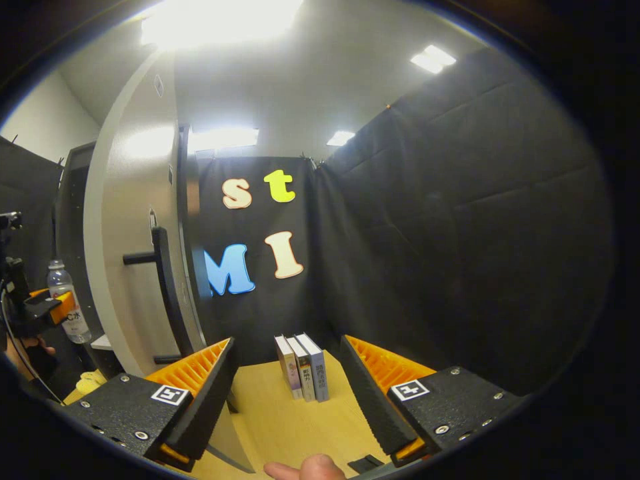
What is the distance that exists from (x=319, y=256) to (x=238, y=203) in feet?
1.962

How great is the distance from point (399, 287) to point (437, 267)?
0.216 metres

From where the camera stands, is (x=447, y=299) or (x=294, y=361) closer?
(x=294, y=361)

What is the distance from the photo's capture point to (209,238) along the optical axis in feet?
3.372

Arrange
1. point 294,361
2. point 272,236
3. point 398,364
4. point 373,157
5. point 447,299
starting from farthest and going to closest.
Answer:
point 272,236 > point 373,157 > point 447,299 > point 294,361 > point 398,364

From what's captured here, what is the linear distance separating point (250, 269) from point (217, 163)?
867 mm

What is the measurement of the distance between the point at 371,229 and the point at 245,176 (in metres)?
0.885

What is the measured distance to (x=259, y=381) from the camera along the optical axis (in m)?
0.618

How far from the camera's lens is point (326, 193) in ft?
4.182

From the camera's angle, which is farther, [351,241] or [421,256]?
[351,241]

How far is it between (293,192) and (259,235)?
41.2 cm

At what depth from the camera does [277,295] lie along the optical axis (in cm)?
104.3

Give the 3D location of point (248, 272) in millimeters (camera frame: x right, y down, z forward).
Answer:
(-362, 188, 1036)

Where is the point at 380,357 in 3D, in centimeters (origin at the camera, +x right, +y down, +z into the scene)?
(3.9, 7.7, 10.6)

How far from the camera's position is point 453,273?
0.707 m

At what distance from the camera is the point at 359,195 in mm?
1088

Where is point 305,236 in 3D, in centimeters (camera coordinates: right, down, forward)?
(-8.2, -2.4, 123.3)

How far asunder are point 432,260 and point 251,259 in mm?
869

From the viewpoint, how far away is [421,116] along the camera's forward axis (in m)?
0.704

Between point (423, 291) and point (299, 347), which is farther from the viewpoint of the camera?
point (423, 291)

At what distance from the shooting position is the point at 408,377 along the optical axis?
0.080 m

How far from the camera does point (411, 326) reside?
0.856m

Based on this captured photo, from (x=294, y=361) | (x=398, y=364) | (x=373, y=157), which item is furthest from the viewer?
(x=373, y=157)
